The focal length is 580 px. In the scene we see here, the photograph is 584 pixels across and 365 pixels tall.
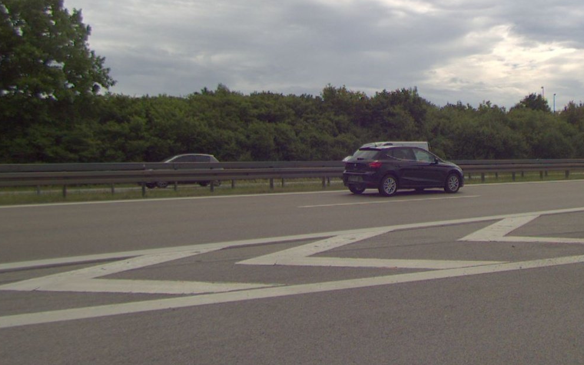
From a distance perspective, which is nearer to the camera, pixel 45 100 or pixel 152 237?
pixel 152 237

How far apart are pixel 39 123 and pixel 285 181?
2305 centimetres

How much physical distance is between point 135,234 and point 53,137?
29.2 m

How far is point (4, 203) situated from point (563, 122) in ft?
194

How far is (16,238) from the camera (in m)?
8.89

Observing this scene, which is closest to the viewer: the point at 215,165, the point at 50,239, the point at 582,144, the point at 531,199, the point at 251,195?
the point at 50,239

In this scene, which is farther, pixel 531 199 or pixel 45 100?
pixel 45 100

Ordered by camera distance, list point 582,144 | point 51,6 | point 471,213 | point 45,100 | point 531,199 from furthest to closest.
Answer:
point 582,144, point 51,6, point 45,100, point 531,199, point 471,213

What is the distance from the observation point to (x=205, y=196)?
15294 mm

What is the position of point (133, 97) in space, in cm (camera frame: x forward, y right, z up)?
(3900, -1008, 532)

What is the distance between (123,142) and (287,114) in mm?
12121

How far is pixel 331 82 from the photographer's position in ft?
160

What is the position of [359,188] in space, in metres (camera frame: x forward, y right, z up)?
(17.87, 2.11, -0.17)

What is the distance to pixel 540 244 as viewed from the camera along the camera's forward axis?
779 cm

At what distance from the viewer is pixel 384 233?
9.08m

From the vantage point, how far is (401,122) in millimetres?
46272

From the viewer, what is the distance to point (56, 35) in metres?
33.5

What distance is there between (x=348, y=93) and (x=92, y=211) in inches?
1566

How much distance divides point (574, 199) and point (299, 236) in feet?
27.1

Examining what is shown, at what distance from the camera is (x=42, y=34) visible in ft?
112

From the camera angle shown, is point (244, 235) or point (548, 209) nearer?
point (244, 235)

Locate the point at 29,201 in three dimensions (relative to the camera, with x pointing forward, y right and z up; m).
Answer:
(14.49, -5.98, -0.38)

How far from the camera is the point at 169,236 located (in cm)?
890
